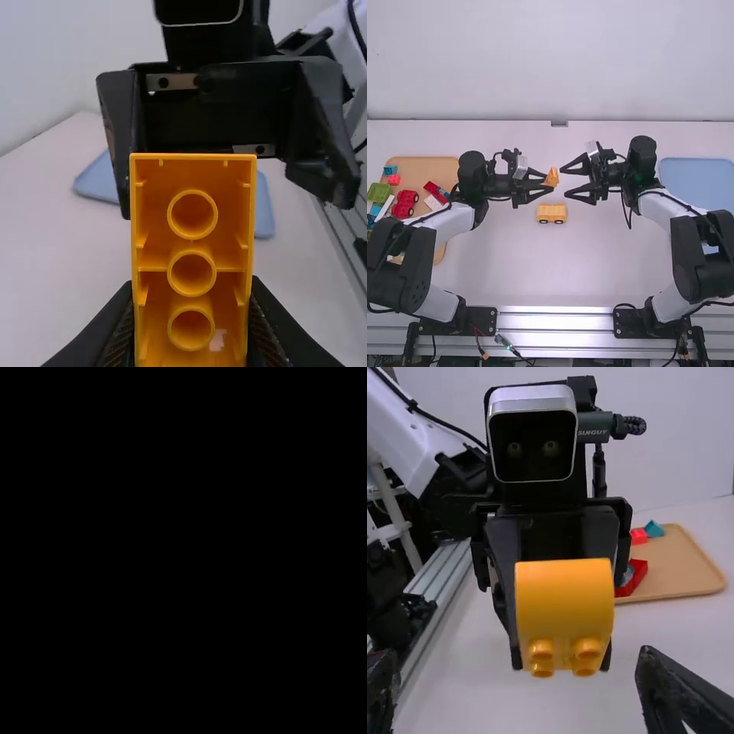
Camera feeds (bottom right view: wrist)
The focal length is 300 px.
Determine if the block at [565, 607] is positioned left of the end effector.
Options: Yes | No
No
on the wrist cam picture how far up or down is the block at [565, 607] from where the fingers aim
up by 1.6 centimetres
How far is the block at [565, 607] in front of your fingers, counting only the gripper's forward direction?
0.8 centimetres
